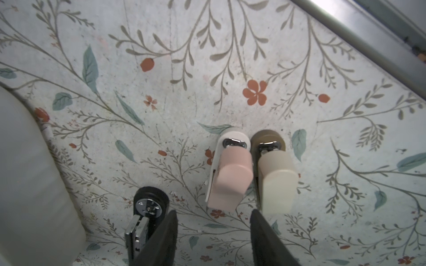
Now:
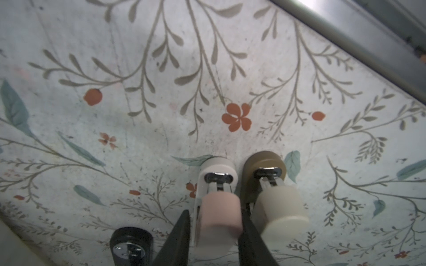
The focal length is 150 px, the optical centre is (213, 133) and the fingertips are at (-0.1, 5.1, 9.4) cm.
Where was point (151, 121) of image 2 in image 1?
[186, 89]
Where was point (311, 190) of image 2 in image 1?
[315, 171]
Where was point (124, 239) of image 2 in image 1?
[147, 196]
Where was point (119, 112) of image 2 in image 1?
[164, 79]
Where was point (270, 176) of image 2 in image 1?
[271, 149]
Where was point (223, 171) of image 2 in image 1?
[239, 138]
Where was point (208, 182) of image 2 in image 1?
[225, 146]
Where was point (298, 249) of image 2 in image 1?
[299, 235]
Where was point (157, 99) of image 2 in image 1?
[194, 71]
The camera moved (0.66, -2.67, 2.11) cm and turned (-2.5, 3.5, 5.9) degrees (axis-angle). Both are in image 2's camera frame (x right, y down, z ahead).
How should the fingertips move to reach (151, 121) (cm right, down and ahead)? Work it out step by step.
Same point in image 1: (186, 89)
Lens distortion: small
With the camera's turn undone = (186, 89) rotated by (2.5, -3.5, -5.9) degrees = (171, 85)
Parallax in y = 85 - 121 = -36 px
Pixels from centre = 85 - 133 = -48 px
Depth = (focal length * move down - pixels from centre * move ahead) / parallax = (150 * (-2.67) - (-48) * 2.11) / (-36) = (-400.5 - (-101.28)) / (-36) = -299.22 / (-36) = 8.3 cm
Right of the camera = (x - centre x) * depth / focal length = (151 - 213) * 8.3 / 150 = -3.4 cm
Down from the camera = (y - centre y) * depth / focal length = (121 - 133) * 8.3 / 150 = -0.7 cm
From the fingertips = (right, down, depth) - fingertips = (-3.4, -0.7, 8.3) - (-0.1, 5.1, 9.4) = (-3.3, -5.8, -1.1) cm
Is that point where the fingertips would close? no
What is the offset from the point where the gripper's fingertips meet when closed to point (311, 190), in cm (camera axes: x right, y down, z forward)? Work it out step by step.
Same point in image 1: (315, 171)
Lens distortion: small
With the camera's turn undone = (315, 171) rotated by (2.5, -3.5, -5.9) degrees = (304, 153)
Parallax in y = 153 - 190 = -37 px
Pixels from centre = 153 - 133 = 20 px
Depth = (focal length * move down - pixels from centre * move ahead) / parallax = (150 * (-2.67) - 20 * 2.11) / (-37) = (-400.5 - 42.2) / (-37) = -442.7 / (-37) = 12.0 cm
Right of the camera: about 8.0 cm
Down from the camera: about 4.3 cm
From the fingertips = (right, down, depth) - fingertips = (8.0, 4.3, 12.0) - (-0.1, 5.1, 9.4) = (8.1, -0.8, 2.6) cm
Is that point where the fingertips would close? no
